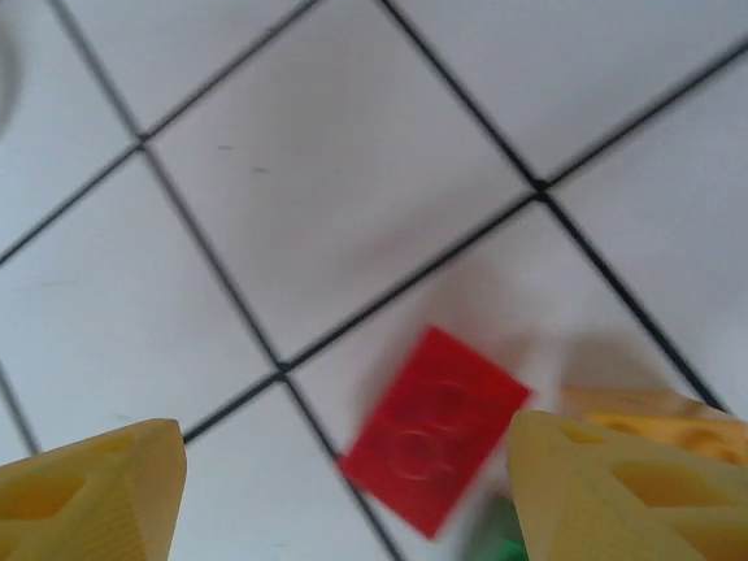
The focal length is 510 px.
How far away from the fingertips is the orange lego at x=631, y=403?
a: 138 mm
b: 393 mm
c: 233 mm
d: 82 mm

d

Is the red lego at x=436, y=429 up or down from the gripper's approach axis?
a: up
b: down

b

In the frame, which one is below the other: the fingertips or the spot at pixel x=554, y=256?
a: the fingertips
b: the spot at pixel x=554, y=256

a

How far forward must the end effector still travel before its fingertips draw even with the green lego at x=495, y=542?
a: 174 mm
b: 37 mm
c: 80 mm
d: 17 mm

d

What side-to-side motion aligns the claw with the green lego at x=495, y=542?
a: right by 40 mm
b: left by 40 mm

a

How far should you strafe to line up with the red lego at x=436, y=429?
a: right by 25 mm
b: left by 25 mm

a

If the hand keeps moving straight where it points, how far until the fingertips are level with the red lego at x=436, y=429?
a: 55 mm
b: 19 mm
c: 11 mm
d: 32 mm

d

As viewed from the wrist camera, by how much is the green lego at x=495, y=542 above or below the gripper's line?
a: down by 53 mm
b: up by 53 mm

a

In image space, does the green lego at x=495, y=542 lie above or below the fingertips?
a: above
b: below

b

